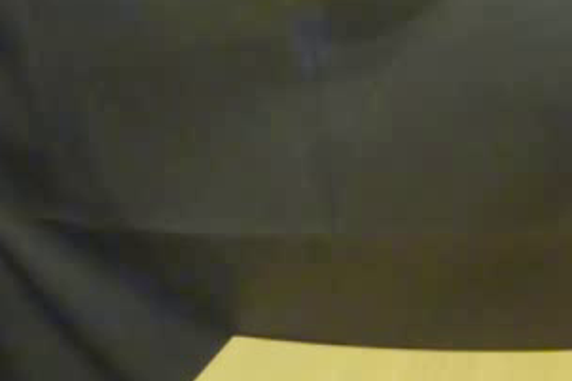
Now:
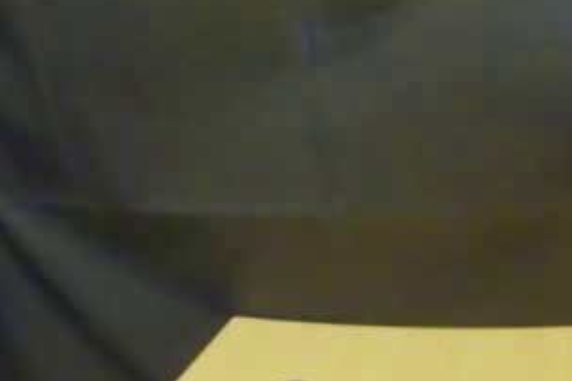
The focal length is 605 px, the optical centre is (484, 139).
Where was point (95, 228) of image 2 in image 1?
[94, 244]
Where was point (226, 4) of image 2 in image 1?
[226, 17]
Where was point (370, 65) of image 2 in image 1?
[376, 84]
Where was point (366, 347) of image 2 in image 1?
[369, 367]
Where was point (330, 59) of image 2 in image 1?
[335, 78]
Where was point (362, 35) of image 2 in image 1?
[369, 53]
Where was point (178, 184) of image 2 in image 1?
[179, 202]
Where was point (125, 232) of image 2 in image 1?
[124, 248]
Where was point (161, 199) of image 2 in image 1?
[161, 217]
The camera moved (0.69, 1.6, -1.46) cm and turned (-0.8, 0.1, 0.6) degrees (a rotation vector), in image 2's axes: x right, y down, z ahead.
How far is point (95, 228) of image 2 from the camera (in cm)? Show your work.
In image 1: (94, 244)
Lens distortion: too large to triangulate
Depth: about 62.8 cm
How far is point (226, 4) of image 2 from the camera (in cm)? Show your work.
In image 1: (226, 17)
Lens distortion: too large to triangulate
Depth: about 54.8 cm
